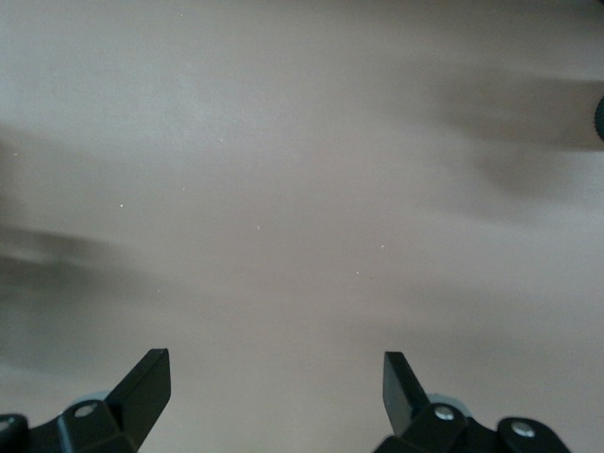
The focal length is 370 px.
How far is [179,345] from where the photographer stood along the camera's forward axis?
597mm

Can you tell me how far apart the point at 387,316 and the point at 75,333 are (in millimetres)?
515

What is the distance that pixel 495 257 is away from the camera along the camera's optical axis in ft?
1.79

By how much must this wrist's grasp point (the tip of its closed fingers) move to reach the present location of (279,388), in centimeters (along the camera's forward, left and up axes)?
(43.1, 2.9, -20.3)

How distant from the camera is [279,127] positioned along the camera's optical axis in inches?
21.29

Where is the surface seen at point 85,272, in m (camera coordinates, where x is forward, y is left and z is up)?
(0.590, 0.357, -0.072)

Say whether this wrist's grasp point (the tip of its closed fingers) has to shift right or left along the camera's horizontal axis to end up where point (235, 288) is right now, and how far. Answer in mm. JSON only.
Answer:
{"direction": "left", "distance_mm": 98}

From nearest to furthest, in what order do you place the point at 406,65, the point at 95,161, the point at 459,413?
the point at 459,413, the point at 406,65, the point at 95,161

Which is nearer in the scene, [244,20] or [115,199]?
[244,20]

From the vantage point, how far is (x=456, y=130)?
1.724 feet

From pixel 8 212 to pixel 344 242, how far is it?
0.54m

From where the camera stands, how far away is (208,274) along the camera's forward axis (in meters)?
0.58

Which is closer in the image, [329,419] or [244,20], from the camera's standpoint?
[244,20]

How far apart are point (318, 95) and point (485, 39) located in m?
0.24

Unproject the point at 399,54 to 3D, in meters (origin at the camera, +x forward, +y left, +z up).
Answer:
(0.517, -0.136, 0.247)

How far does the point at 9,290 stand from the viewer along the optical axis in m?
0.60

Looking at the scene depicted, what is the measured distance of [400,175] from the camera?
0.54 meters

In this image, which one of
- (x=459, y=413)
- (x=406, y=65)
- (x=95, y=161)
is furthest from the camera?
(x=95, y=161)

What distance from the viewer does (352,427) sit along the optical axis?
23.46 inches

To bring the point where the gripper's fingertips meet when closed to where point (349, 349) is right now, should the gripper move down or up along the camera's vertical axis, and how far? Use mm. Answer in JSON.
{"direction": "down", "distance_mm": 134}

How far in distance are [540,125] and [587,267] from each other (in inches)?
8.83

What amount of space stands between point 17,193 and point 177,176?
10.54 inches

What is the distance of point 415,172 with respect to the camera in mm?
537

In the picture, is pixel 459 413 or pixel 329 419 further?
pixel 329 419

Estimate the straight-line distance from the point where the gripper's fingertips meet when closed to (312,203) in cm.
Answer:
40.1

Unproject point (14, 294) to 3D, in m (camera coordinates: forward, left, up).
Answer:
(0.603, 0.483, -0.112)

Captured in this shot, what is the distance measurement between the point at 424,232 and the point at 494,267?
0.389ft
